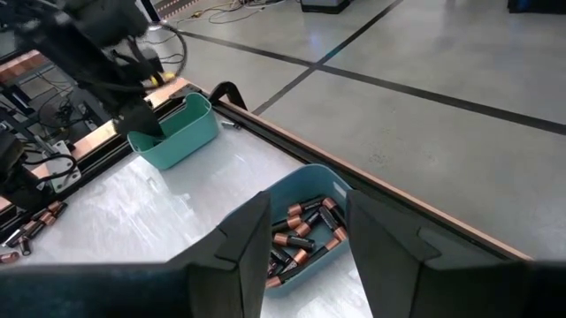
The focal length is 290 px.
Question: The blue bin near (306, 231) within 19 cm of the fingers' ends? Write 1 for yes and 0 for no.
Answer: 0

